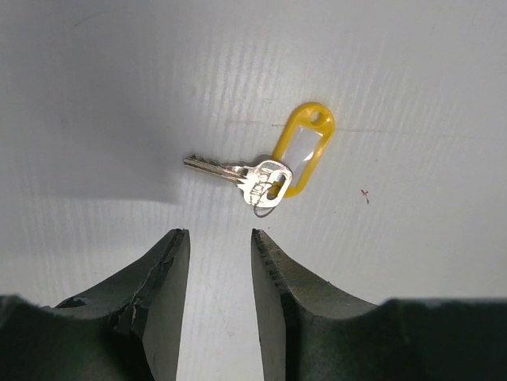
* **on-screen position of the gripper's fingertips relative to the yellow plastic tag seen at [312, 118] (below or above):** below
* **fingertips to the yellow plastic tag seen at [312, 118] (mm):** 71
